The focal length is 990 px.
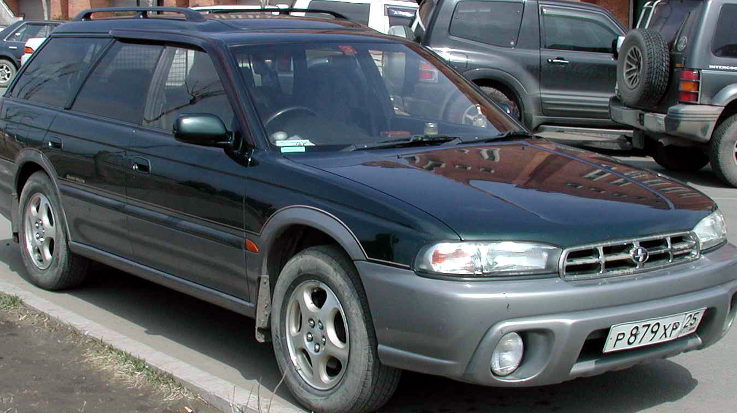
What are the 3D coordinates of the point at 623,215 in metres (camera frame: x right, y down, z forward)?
(1.02, 0.04, 3.98)

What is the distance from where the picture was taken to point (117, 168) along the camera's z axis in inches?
211

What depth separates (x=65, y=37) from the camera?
6.31 metres

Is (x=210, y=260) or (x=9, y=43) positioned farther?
(x=9, y=43)

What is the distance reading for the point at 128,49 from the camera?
5654 millimetres

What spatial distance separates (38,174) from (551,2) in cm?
883

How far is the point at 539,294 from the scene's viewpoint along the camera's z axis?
367 centimetres

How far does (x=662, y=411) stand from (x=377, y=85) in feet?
6.97

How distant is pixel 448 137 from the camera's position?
16.3ft

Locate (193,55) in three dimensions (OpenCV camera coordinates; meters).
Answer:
(-0.91, -0.78, 5.15)

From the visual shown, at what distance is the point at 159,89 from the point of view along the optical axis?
5.33 metres

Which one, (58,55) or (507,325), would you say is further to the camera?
(58,55)

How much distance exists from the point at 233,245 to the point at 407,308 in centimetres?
116

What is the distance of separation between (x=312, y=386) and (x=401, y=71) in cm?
190

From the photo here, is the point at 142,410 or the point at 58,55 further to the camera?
the point at 58,55

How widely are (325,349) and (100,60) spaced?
2.67 m

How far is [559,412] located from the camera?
4.31 m

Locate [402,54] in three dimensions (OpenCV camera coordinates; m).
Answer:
(0.18, -0.83, 5.43)

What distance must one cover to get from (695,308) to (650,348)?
250 mm

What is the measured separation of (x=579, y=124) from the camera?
1342 cm

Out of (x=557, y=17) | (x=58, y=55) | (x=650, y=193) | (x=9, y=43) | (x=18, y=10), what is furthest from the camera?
(x=18, y=10)

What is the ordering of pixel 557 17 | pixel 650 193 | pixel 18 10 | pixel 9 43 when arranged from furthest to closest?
pixel 18 10
pixel 9 43
pixel 557 17
pixel 650 193

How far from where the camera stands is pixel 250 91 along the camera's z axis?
4.80 m
